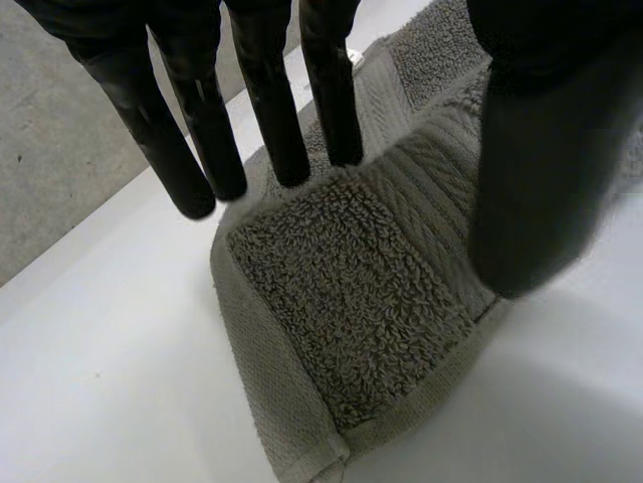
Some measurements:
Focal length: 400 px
Input: Report the point-to-point distance between the spot at 97,116 and the spot at 120,222.
A) 0.42 metres
B) 0.09 metres
C) 0.15 metres
D) 0.25 metres
Output: C) 0.15 metres
Input: From the camera, how far is the spot at 60,116?
A) 0.88 metres
B) 0.48 metres
Output: B) 0.48 metres
Input: What depth does the camera see the spot at 111,201 at?
A) 0.53 metres
B) 0.87 metres
Output: A) 0.53 metres
Input: Please report the distance between the lens and the spot at 10,276.
A) 0.49 metres
B) 0.74 metres
Output: A) 0.49 metres
Input: Need depth of the spot at 13,205 from the camera.
A) 1.02 metres
B) 2.19 metres
C) 0.48 metres
Output: C) 0.48 metres
